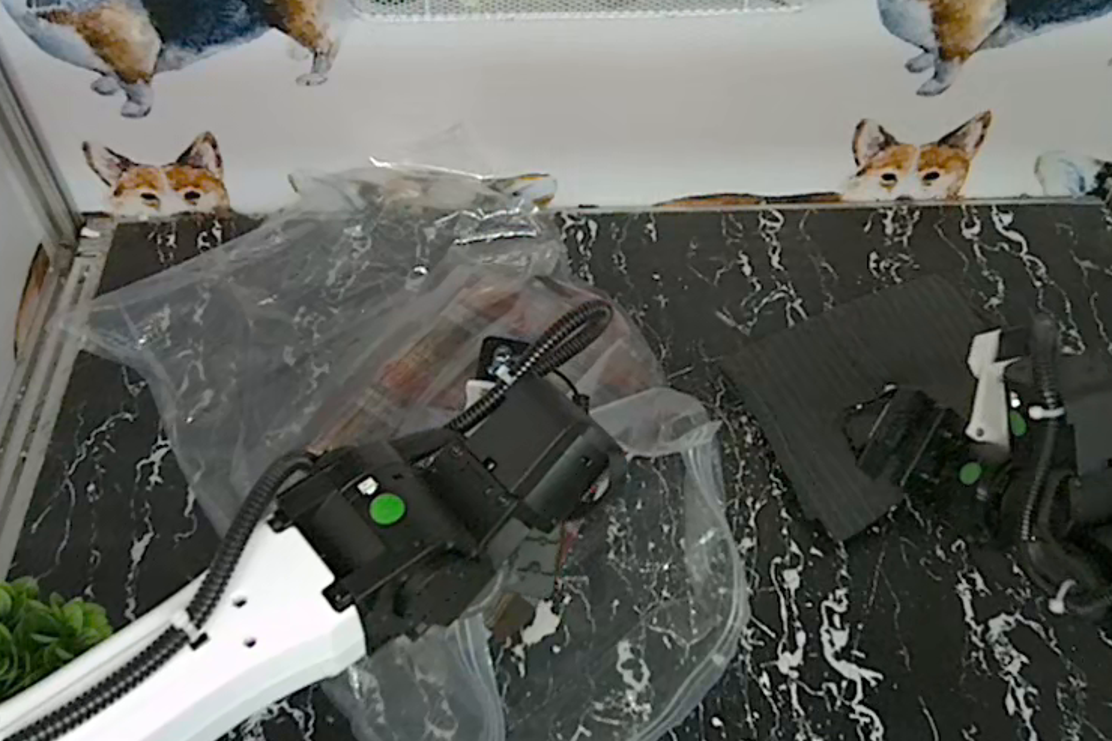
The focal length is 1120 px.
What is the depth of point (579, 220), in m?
1.24
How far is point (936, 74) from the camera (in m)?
1.16
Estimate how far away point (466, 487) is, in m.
0.55
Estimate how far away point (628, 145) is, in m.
1.22
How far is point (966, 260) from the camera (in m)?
1.20
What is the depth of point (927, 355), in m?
1.08
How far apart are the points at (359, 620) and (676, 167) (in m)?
0.85
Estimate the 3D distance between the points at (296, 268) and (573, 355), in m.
0.61
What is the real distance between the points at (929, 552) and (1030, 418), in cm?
36.2
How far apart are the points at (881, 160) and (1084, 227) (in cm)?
23.7
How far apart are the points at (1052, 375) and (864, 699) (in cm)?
36.3
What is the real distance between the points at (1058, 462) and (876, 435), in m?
0.14
